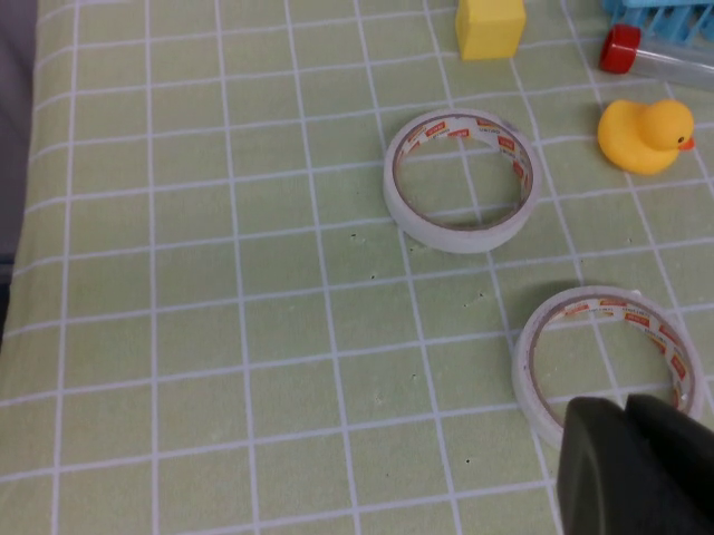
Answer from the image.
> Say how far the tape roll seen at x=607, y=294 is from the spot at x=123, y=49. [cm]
38.3 centimetres.
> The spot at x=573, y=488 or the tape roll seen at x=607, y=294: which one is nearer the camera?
The spot at x=573, y=488.
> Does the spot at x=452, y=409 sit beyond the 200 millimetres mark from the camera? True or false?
True.
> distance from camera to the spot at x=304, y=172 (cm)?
45.9 centimetres.
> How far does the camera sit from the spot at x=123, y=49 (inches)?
20.0 inches.
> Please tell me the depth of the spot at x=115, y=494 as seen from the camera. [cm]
36.2 centimetres.
